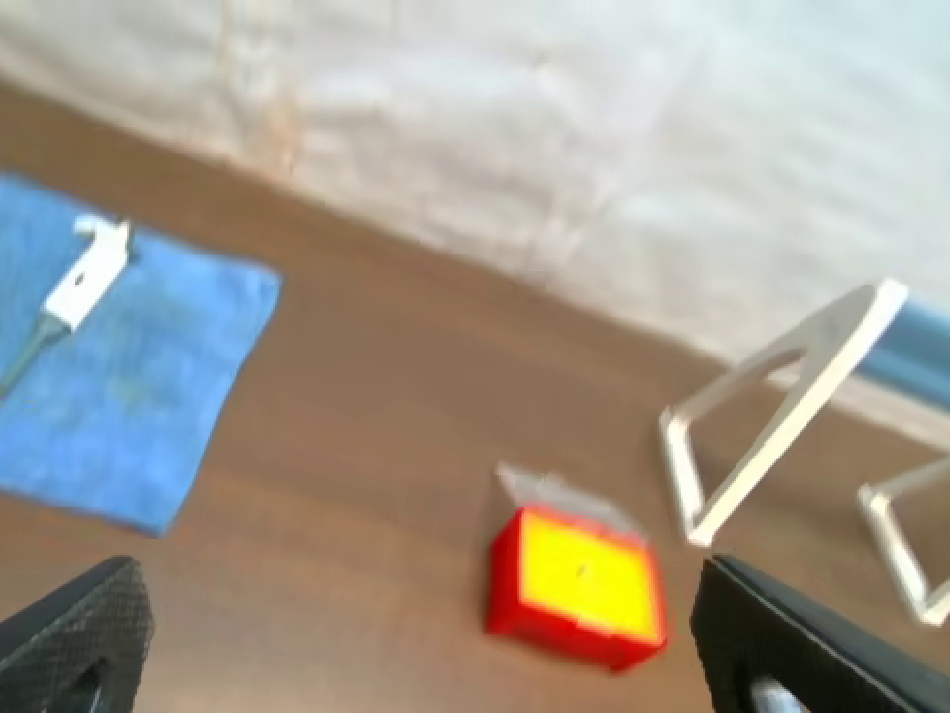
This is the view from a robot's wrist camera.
1. What's the distance between the gripper's fingertips and the cloth at pixel (92,442) in meters? Tell me briefly.
Distance is 0.444 m.
